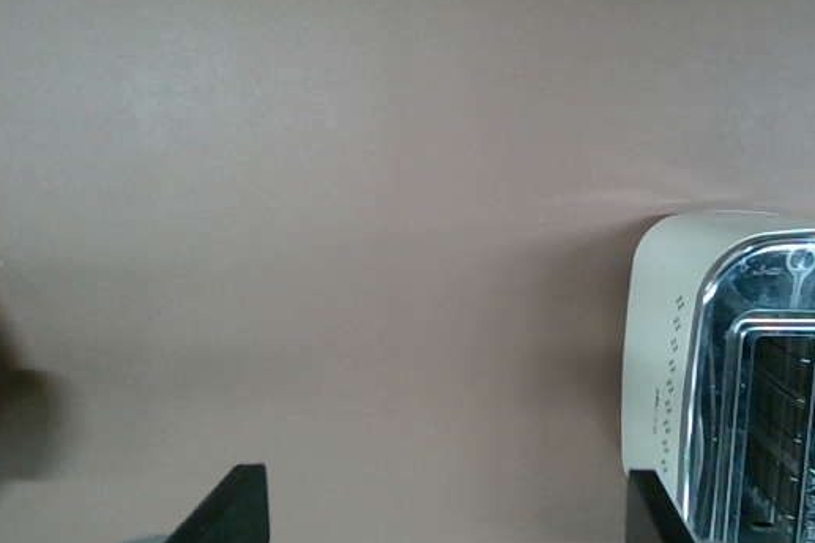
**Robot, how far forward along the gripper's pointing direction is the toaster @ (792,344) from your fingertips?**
18.8 cm

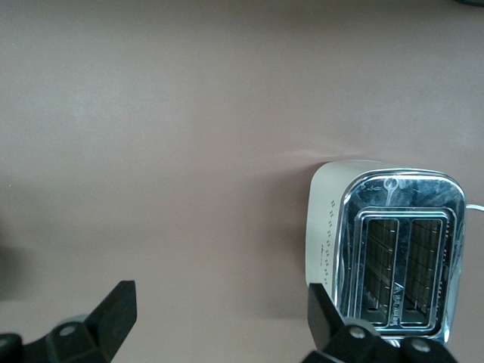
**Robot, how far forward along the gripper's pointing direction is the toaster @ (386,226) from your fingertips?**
19.5 cm

